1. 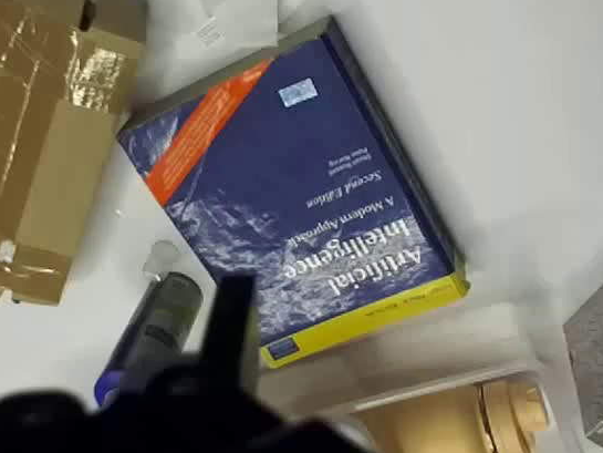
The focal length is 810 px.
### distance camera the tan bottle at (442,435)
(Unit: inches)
Measured from the camera, the tan bottle at (442,435) is 27.2 in away.

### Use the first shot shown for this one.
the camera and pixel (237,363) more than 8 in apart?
No

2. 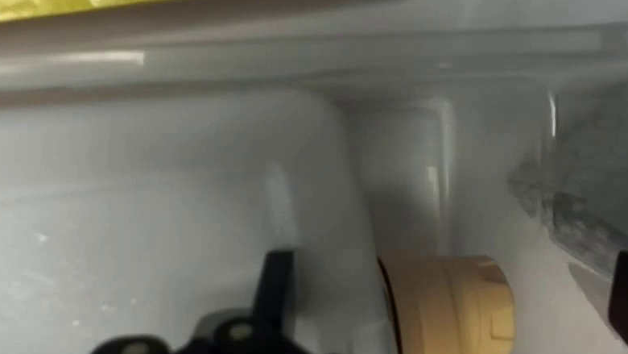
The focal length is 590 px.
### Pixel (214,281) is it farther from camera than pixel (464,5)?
No

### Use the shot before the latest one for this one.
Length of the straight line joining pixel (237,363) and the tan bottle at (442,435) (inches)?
As the crow flies, pixel (237,363) to the tan bottle at (442,435) is 23.6 in.

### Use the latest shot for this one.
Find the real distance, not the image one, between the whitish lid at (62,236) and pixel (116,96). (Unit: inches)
As the crow flies, the whitish lid at (62,236) to pixel (116,96) is 1.5 in.

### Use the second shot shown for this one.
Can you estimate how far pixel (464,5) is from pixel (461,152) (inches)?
The vector from pixel (461,152) to pixel (464,5) has a length of 2.4 in.

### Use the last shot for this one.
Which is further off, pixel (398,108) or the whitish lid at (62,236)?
Comparing the whitish lid at (62,236) and pixel (398,108), the more distant object is pixel (398,108).

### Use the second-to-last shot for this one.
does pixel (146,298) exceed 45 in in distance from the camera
No

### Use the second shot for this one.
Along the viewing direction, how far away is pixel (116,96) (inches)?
The camera is separated from pixel (116,96) by 5.7 in.

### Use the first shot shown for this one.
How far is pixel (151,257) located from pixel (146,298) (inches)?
Pixel (151,257) and pixel (146,298) sit about 1.6 in from each other.

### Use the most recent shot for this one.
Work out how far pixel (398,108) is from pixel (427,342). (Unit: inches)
Pixel (427,342) lies at a distance from pixel (398,108) of about 3.9 in.

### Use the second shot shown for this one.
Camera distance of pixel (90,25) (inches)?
In camera coordinates, pixel (90,25) has a depth of 9.0 in.

